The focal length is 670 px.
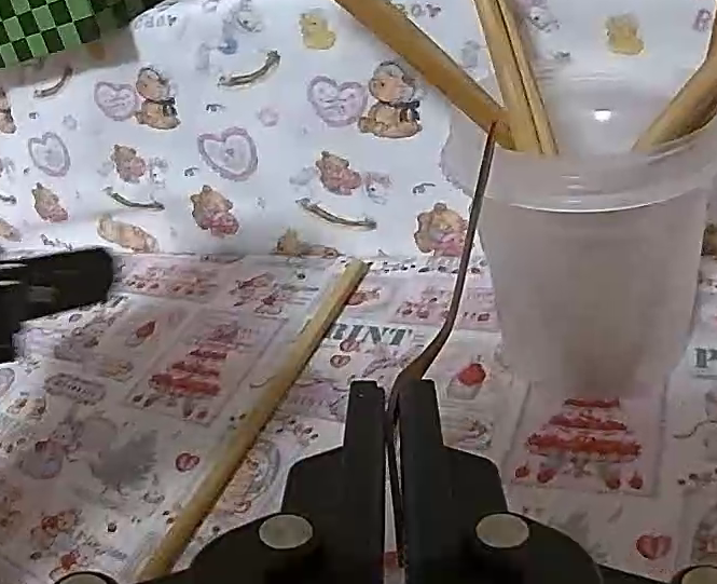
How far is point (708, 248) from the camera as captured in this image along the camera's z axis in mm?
280

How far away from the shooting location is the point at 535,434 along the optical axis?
23.0 cm

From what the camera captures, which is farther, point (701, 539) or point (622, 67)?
point (622, 67)

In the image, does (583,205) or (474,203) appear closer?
(583,205)

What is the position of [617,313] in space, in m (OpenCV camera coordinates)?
(0.085, 0.008, 0.208)

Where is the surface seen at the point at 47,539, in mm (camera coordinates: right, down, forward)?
(-124, 101, 232)

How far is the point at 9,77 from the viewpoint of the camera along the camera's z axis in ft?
1.153

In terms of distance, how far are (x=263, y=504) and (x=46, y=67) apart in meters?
0.272

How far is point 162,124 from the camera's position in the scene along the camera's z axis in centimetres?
34.1

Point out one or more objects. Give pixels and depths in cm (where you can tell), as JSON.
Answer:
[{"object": "thin dark metal fork", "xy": [463, 257]}, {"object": "translucent plastic cup", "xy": [590, 257], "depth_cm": 19.1}]

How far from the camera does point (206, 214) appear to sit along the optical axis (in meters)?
0.370

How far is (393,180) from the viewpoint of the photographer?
0.316 m

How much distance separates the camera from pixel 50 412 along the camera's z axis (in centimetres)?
29.7

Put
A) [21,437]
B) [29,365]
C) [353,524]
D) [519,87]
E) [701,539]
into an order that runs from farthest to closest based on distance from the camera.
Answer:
[29,365]
[21,437]
[519,87]
[701,539]
[353,524]

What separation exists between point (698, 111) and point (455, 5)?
0.125 metres

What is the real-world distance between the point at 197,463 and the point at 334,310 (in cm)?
10.0

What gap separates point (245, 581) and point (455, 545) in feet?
0.090

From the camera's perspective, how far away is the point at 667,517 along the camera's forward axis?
186mm
